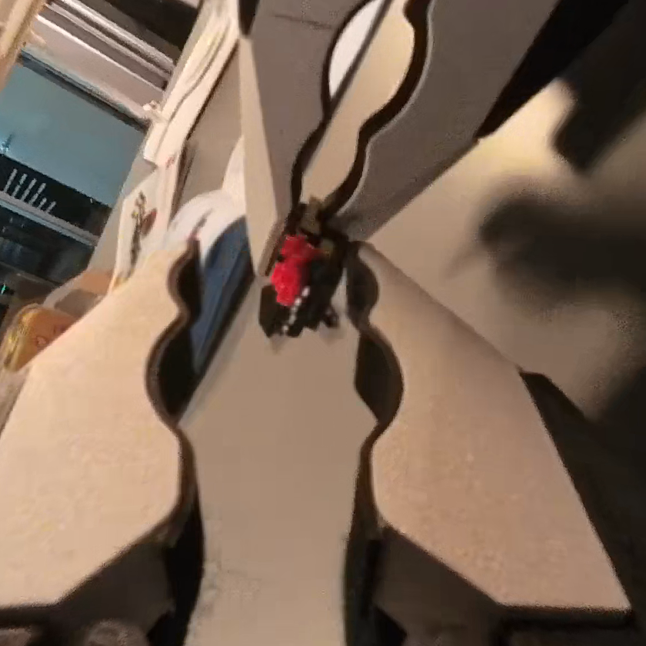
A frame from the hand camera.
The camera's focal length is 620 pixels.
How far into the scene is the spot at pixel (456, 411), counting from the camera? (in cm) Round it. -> approx. 9 centimeters
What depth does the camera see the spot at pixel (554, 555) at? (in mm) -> approx. 71 millimeters
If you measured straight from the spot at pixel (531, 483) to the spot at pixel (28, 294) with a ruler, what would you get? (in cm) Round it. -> approx. 305 centimeters
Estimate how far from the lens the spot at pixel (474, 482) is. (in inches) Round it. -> approx. 3 inches
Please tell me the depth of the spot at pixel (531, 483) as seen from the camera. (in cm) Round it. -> approx. 8 centimeters
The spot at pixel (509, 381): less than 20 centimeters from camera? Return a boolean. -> true
